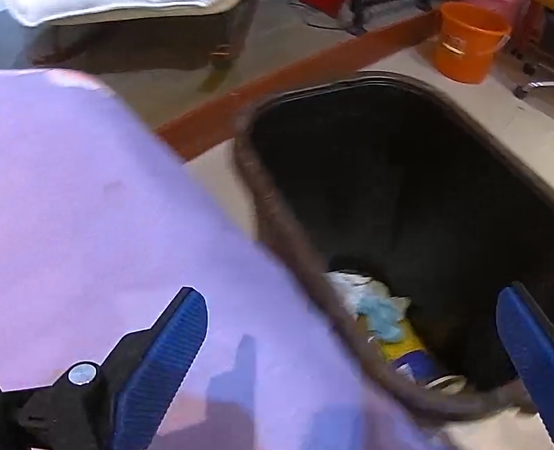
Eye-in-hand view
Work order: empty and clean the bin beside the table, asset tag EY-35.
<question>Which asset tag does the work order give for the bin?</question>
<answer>The work order gives the asset tag EY-35.</answer>
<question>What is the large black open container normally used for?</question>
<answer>Holding trash</answer>
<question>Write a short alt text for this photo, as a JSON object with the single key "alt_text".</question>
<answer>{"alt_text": "A gripper over a purple surface beside an open black bin with some trash inside"}</answer>
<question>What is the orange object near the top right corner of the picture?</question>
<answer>A bucket</answer>
<question>Which is closest to the camera between the point seen at (35,263) and pixel (491,214)?</question>
<answer>The point seen at (35,263)</answer>
